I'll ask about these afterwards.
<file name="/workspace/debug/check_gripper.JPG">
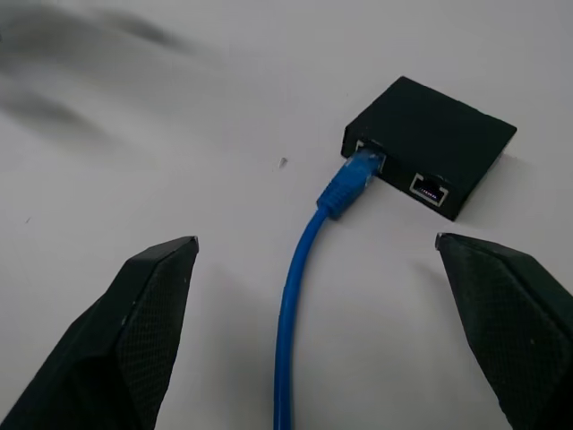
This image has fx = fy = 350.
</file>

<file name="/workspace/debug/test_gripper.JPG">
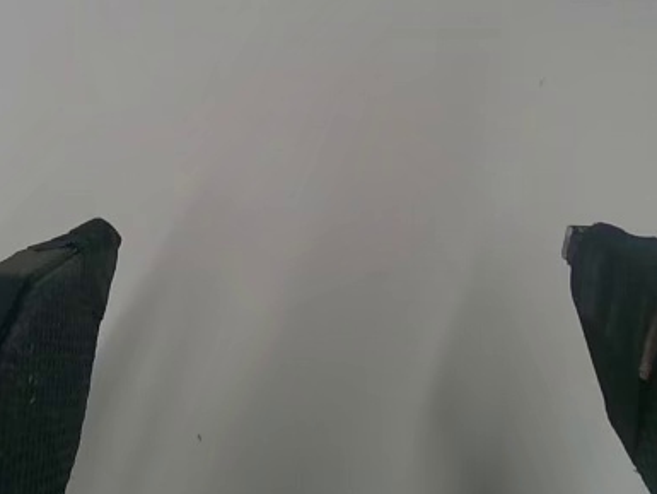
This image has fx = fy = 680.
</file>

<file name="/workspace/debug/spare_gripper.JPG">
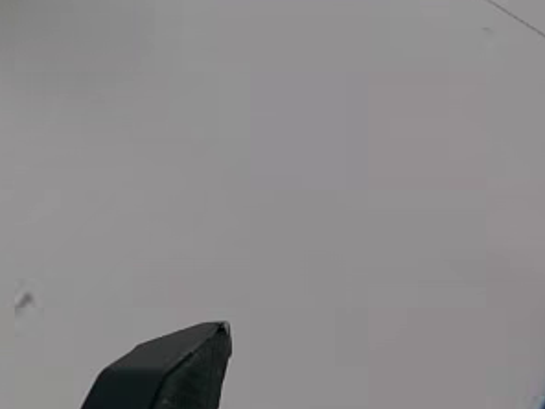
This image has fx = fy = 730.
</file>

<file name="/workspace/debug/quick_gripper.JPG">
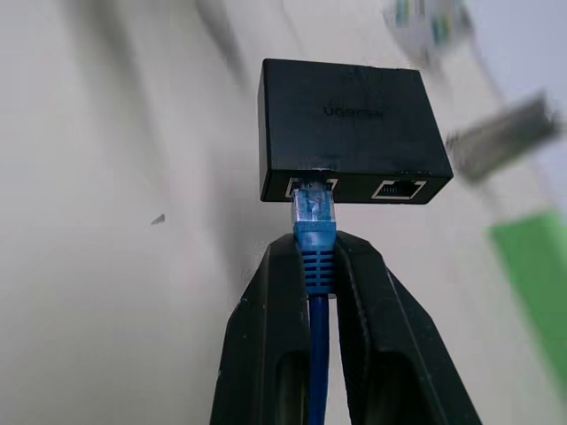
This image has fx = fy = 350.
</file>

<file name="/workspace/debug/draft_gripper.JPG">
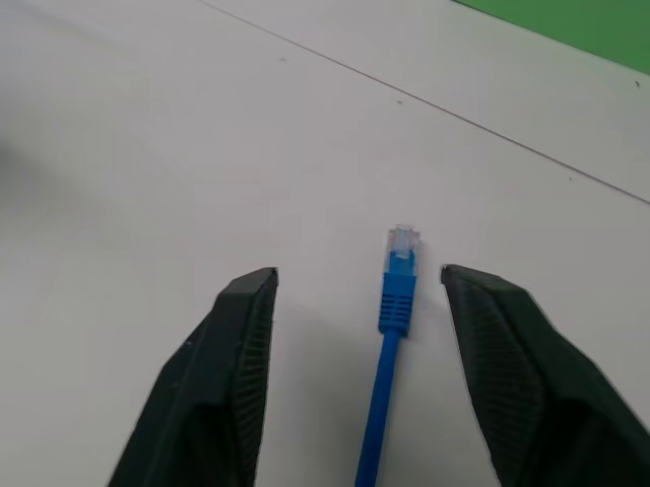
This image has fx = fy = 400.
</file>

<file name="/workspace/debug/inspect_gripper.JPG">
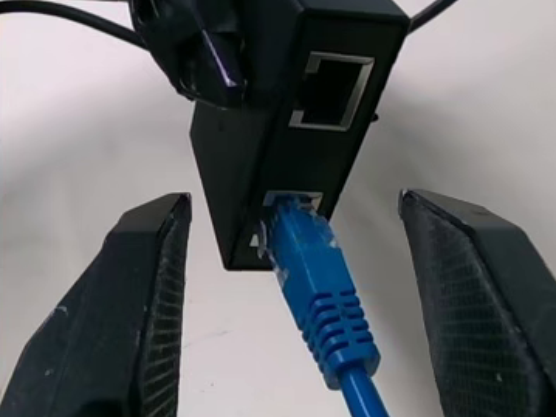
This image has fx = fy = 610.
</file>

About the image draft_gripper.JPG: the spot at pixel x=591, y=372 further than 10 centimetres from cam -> no
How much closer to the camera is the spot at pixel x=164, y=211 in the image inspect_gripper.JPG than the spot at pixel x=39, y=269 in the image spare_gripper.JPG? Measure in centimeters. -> 13.7 centimetres
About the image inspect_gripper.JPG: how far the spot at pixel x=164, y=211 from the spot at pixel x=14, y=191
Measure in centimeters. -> 27.8 centimetres
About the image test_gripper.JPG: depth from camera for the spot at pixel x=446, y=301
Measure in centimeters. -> 15.8 centimetres
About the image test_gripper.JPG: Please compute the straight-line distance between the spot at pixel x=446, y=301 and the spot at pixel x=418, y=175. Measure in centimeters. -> 3.7 centimetres
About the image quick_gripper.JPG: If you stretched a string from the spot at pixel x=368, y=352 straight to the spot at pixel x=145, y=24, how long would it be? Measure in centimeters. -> 19.7 centimetres
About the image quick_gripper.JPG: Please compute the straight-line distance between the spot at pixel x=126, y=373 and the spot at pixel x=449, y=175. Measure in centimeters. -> 12.2 centimetres
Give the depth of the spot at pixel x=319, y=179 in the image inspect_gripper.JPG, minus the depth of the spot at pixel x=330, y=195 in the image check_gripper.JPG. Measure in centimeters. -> -2.3 centimetres
